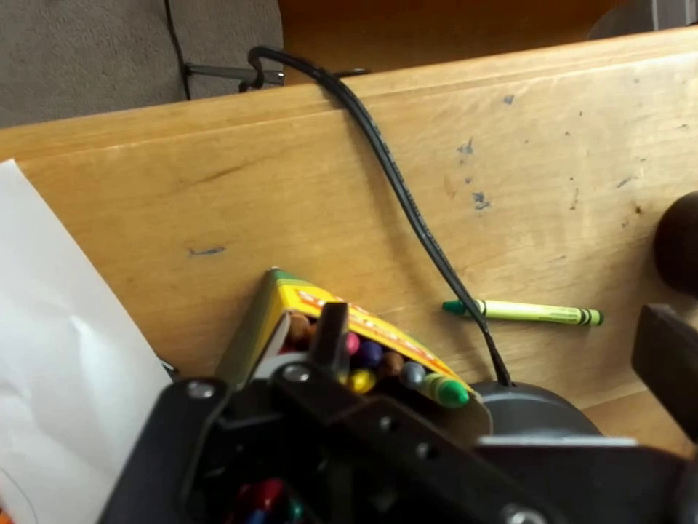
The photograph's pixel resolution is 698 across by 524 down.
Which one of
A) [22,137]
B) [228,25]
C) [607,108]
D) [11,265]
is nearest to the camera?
[11,265]

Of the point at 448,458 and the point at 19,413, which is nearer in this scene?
the point at 448,458

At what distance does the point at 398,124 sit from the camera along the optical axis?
0.244 meters

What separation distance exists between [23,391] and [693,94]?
0.345 m

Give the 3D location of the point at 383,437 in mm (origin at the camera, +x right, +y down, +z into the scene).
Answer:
(6, 29, 87)

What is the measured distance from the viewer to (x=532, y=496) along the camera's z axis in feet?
0.233

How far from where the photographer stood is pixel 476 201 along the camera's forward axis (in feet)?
0.843

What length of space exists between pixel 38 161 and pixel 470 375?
8.45 inches

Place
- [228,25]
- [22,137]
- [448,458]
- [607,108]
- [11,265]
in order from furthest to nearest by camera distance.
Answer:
[228,25] → [607,108] → [22,137] → [11,265] → [448,458]

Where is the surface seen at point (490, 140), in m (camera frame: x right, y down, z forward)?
(0.068, -0.059, 0.253)

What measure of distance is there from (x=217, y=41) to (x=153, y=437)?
93.6 cm

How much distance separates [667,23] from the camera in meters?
1.053

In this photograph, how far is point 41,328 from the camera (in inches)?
8.37

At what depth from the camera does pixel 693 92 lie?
270 mm

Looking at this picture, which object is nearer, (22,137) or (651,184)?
(22,137)

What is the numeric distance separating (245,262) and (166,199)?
42mm

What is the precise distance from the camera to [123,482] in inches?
3.41

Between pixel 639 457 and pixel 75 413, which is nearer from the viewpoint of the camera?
pixel 639 457

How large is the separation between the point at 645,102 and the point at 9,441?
1.092 ft

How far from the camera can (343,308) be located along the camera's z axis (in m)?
0.149

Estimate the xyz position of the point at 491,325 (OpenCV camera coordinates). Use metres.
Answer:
(0.073, 0.033, 0.269)

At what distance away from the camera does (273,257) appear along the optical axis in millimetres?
243

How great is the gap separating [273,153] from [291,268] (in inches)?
2.02
